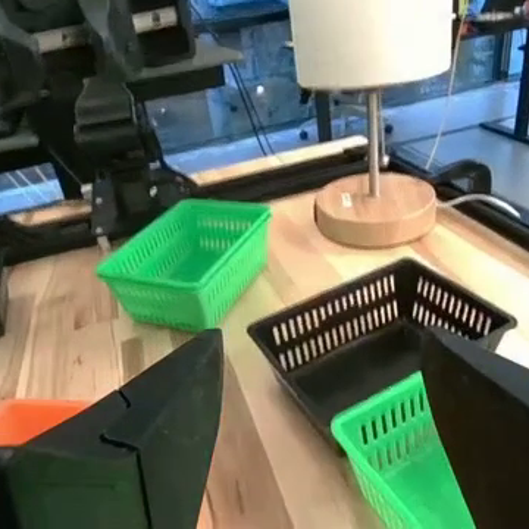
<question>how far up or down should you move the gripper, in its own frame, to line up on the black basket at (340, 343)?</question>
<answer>0.142 m down</answer>
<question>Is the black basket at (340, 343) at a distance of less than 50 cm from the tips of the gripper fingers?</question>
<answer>yes</answer>
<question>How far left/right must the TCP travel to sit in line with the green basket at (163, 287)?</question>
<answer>0.111 m left</answer>
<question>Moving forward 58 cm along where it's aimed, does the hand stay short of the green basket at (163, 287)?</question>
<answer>no</answer>
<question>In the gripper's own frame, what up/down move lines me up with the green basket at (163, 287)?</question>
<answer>0.102 m down</answer>
